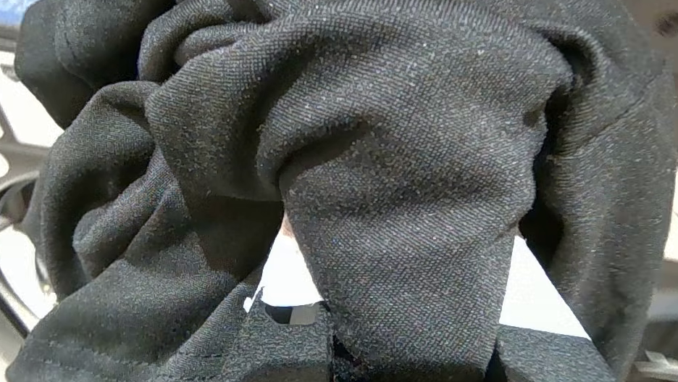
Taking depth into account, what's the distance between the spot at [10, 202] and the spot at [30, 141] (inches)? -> 6 inches.
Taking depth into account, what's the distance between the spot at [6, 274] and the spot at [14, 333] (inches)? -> 13 inches.
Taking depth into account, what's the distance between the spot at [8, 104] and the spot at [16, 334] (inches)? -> 28 inches.
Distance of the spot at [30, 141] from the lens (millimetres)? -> 488 millimetres.
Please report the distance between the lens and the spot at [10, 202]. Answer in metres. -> 0.58 metres.
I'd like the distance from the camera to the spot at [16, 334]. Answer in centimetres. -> 95 centimetres.
